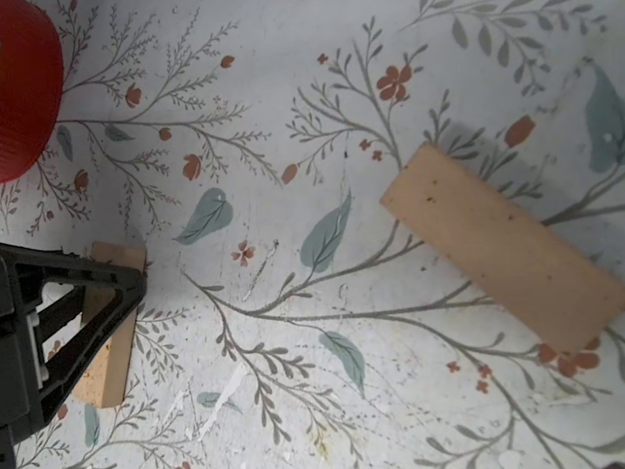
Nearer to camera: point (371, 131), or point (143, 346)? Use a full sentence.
Of point (371, 131) and point (143, 346), the one in front from the camera's view is point (371, 131).
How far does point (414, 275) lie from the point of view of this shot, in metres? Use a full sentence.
From the look of it, point (414, 275) is 0.178 metres from the camera.
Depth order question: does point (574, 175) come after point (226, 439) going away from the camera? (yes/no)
No.
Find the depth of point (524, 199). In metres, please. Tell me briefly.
The camera is separated from point (524, 199) by 0.168 metres.
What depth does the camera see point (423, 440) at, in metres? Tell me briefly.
Along the camera's viewing axis, point (423, 440) is 0.167 metres out.
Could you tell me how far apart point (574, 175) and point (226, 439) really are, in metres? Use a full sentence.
The direct distance between point (574, 175) and point (226, 439) works out to 0.162 metres.
